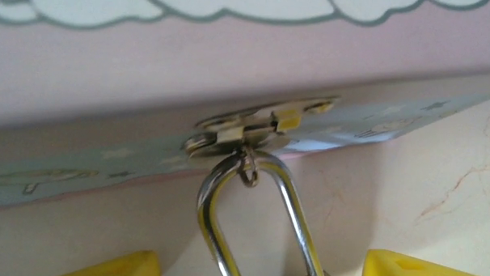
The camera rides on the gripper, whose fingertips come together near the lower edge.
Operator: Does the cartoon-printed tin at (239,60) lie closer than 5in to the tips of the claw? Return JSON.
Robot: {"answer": true}
